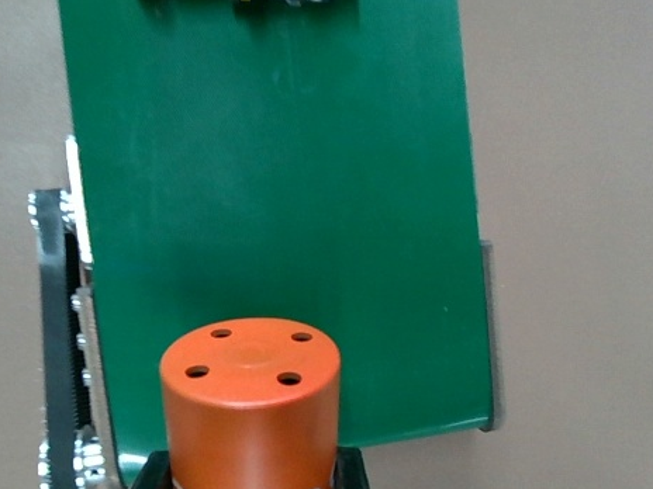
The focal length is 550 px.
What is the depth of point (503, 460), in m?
0.299
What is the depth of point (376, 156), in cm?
20.9
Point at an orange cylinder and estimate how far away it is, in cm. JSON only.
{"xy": [249, 382], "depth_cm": 12.5}
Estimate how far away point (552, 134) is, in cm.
29.5
